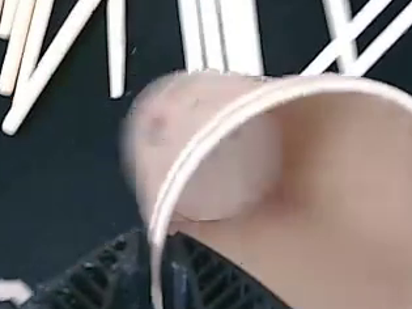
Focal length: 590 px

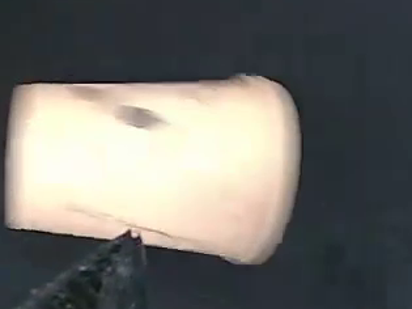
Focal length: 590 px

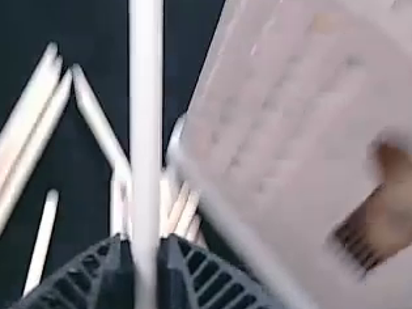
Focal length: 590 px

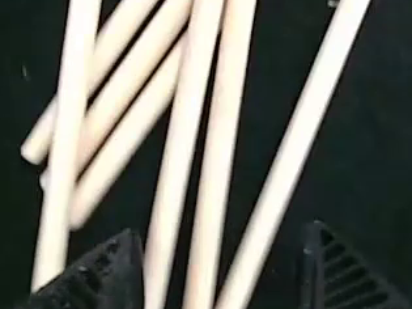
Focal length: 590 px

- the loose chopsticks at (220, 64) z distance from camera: 12.6 cm
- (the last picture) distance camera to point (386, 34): 13.0 cm
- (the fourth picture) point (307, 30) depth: 12.9 cm
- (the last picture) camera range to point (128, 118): 12.6 cm
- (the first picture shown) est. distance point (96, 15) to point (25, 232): 9.3 cm
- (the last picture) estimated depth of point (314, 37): 12.9 cm
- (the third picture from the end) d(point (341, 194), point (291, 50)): 7.6 cm
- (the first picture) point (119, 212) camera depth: 24.2 cm
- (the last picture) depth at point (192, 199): 13.2 cm
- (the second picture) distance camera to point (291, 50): 27.7 cm
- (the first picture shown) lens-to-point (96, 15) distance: 21.8 cm
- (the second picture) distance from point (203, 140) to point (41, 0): 9.2 cm
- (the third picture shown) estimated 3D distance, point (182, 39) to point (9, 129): 11.4 cm
